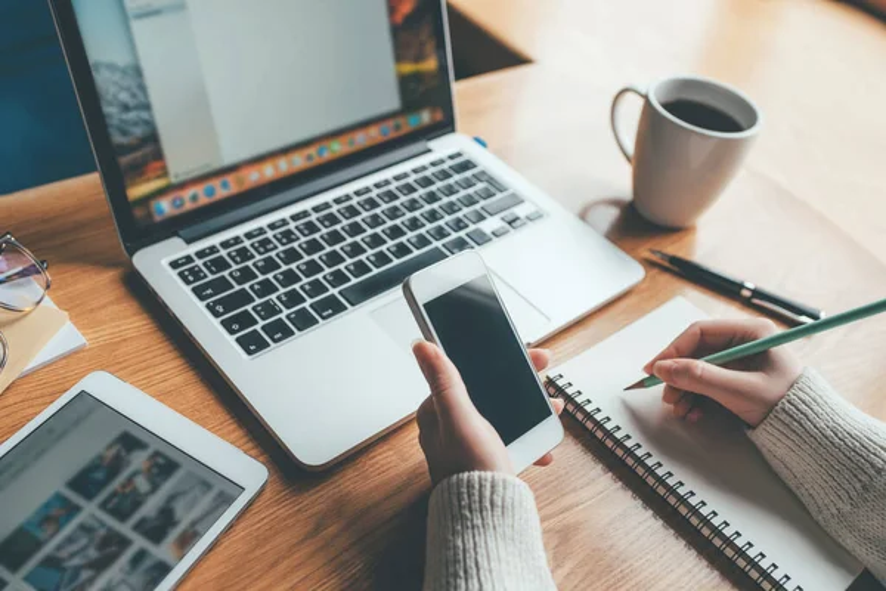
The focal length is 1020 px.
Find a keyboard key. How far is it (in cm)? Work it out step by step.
Location: (390, 277)
Endpoints: (344, 299), (442, 251)
Size in pixels = √((442 − 344)² + (299 − 251)²) = 109 px
Physical size ≈ 7.7 cm
Depth = focal length × physical size ÷ size in pixels = 1020 × 7.7 ÷ 109 = 72.1 cm
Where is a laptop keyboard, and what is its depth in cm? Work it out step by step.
Location: (347, 250)
Endpoints: (203, 303), (510, 191)
Size in pixels = √((510 − 203)² + (303 − 191)²) = 327 px
Physical size ≈ 23.6 cm
Depth = focal length × physical size ÷ size in pixels = 1020 × 23.6 ÷ 327 = 73.6 cm
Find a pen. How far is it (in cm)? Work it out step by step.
Location: (742, 290)
Endpoints: (650, 251), (818, 319)
Size in pixels = √((818 − 650)² + (319 − 251)²) = 181 px
Physical size ≈ 13.6 cm
Depth = focal length × physical size ÷ size in pixels = 1020 × 13.6 ÷ 181 = 76.6 cm
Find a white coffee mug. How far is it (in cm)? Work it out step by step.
Location: (685, 145)
Endpoints: (650, 220), (716, 82)
Size in pixels = √((716 − 650)² + (220 − 82)²) = 153 px
Physical size ≈ 11.7 cm
Depth = focal length × physical size ÷ size in pixels = 1020 × 11.7 ÷ 153 = 78.0 cm
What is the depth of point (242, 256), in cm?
71.8
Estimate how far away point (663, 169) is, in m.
0.772
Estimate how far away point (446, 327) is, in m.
0.623
